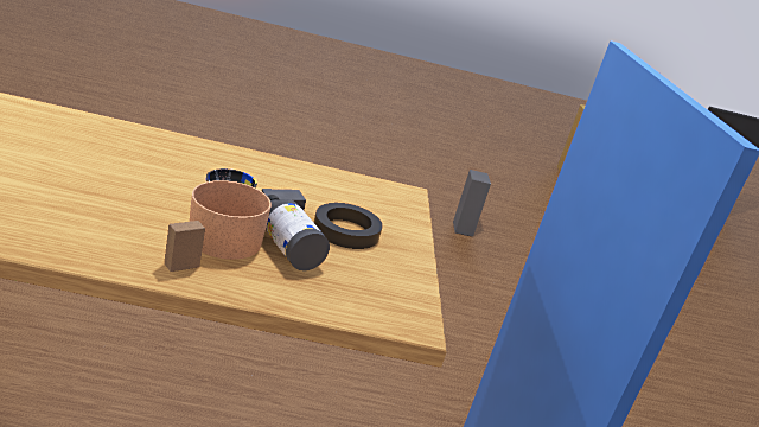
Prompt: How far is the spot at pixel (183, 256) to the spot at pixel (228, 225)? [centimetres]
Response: 7.5

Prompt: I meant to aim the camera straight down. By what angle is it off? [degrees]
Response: 65

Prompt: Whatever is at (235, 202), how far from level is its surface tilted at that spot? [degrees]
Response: 88

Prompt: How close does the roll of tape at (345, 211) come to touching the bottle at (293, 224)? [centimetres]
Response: 3.5

